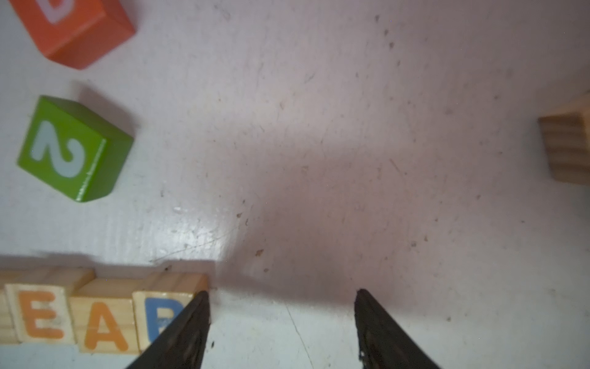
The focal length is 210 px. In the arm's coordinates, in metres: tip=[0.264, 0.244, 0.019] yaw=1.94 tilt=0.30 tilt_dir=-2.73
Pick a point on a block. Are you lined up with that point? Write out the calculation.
Block: at (76, 149)
Where the gripper would land: (288, 284)
Offset right in the picture ≈ -0.084 m
Offset up in the picture ≈ 0.065 m
Picture right, in the arm's axes = (cos(yaw), sin(yaw)) = (cos(1.94), sin(1.94)) = (-0.361, 0.933)
Picture up, in the arm's axes = (-sin(yaw), cos(yaw)) = (-0.933, -0.361)
Move = offset right × picture right + offset up × picture up = -0.084 × (-0.361, 0.933) + 0.065 × (-0.933, -0.361) = (-0.030, -0.102) m
New position = tip + move = (0.264, 0.244) + (-0.030, -0.102) = (0.234, 0.142) m
Distance to move = √((-0.030)² + (-0.102)²) = 0.106 m
Lined up (within 0.02 m)? 0.106 ≥ 0.02, so no
